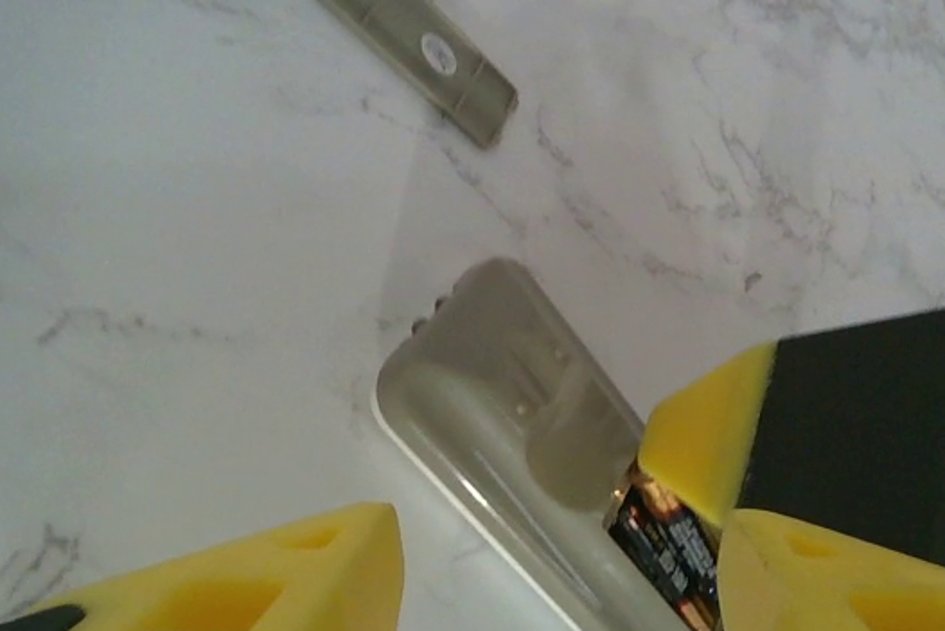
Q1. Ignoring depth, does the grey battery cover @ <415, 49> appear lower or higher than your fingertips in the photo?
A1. The grey battery cover @ <415, 49> is higher in the photo.

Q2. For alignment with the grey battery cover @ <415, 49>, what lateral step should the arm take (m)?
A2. 0.038 meters to the left, roughly.

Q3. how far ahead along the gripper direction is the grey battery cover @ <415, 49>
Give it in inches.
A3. 4.5 inches forward.

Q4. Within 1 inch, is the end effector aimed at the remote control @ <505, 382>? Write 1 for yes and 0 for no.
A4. 1

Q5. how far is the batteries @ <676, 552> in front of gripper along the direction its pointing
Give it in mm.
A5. Around 51 millimeters to go.

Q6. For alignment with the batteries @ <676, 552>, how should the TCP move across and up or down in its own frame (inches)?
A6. The gripper should go 1.1 inches to the right and 2.3 inches down.

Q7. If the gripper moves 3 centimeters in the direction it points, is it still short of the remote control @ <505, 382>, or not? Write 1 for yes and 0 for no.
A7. 1

